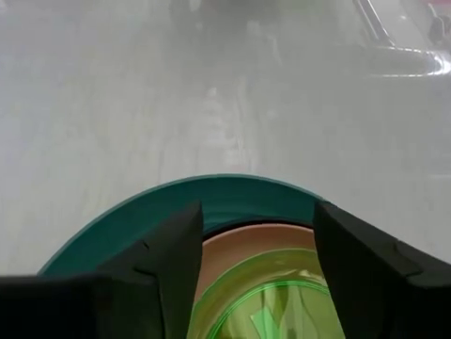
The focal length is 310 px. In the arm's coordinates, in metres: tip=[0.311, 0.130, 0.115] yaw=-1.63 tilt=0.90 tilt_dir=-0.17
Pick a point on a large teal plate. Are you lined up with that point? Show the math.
Large teal plate: pixel (241, 198)
Spot straight below the gripper: (229, 276)
Offset right in the image: about 0.010 m
Offset up in the image: about 0.055 m
Image right, in the arm's axes = (cos(yaw), sin(yaw)) = (cos(-1.63), sin(-1.63)) = (-0.059, -0.998)
Image up, in the arm's axes = (-sin(yaw), cos(yaw)) = (0.998, -0.059)
Move = offset right * image right + offset up * image up = 0.010 * (-0.059, -0.998) + 0.055 * (0.998, -0.059) = (0.054, -0.013) m
Target = tip + move = (0.311, 0.130) + (0.054, -0.013) = (0.365, 0.117) m
Length of the move = sqrt(0.054^2 + (-0.013)^2) = 0.056 m
Lined up (within 0.02 m)? 0.056 >= 0.02, so no
